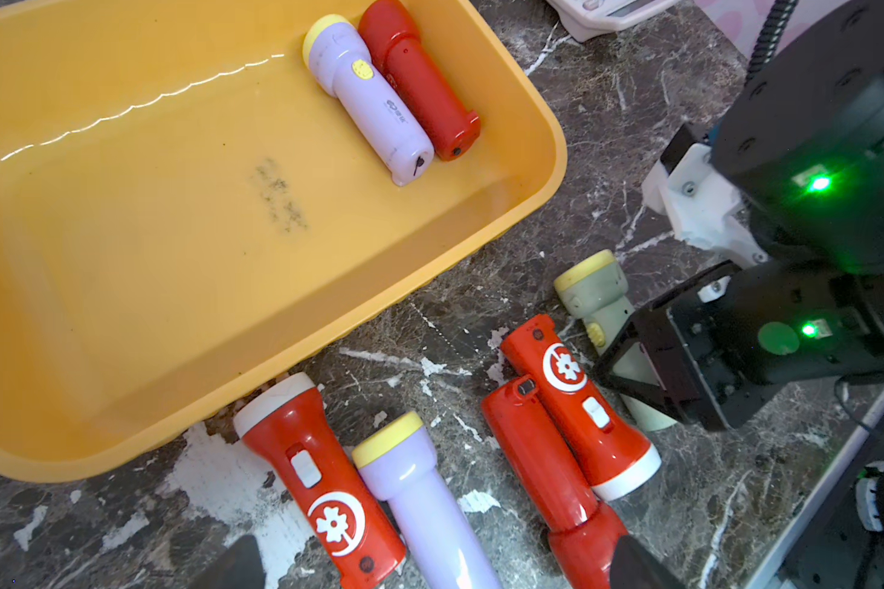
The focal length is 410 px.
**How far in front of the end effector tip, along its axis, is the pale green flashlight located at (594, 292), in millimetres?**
approx. 204 mm

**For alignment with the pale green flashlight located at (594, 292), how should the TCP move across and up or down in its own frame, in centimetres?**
right: 11 cm, down: 2 cm

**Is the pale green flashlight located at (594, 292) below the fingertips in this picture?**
no

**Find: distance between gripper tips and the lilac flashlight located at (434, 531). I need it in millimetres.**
approx. 144 mm

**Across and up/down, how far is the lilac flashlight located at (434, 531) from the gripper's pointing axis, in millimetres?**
left: 2 mm, down: 111 mm

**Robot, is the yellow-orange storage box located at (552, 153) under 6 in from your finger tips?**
no

